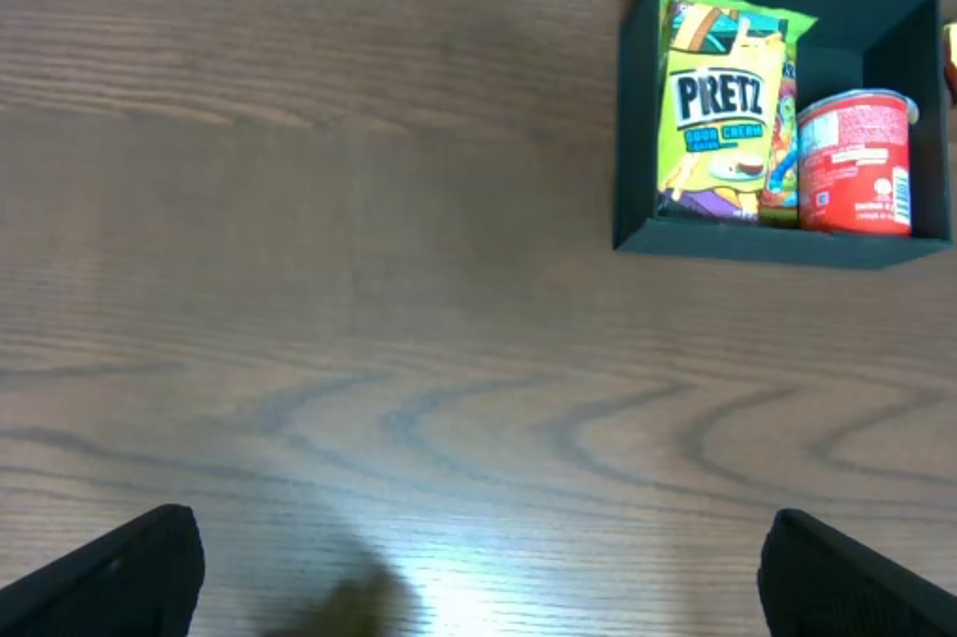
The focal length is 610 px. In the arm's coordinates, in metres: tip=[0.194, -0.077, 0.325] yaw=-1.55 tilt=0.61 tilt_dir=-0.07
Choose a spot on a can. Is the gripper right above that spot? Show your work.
Can: pixel (854, 175)
Where the gripper would land: (442, 444)
Offset right in the picture ≈ 0.267 m
Offset up in the picture ≈ 0.180 m
Picture right, in the arm's axes = (cos(yaw), sin(yaw)) = (cos(-1.55), sin(-1.55)) = (0.021, -1.000)
Picture up, in the arm's axes = (-sin(yaw), cos(yaw)) = (1.000, 0.021)
Move = offset right × picture right + offset up × picture up = 0.267 × (0.021, -1.000) + 0.180 × (1.000, 0.021) = (0.186, -0.263) m
Goal = tip + move = (0.194, -0.077) + (0.186, -0.263) = (0.380, -0.340) m
Length of the move = √(0.186² + (-0.263)²) = 0.322 m
Lined up (within 0.02 m)? 0.322 ≥ 0.02, so no
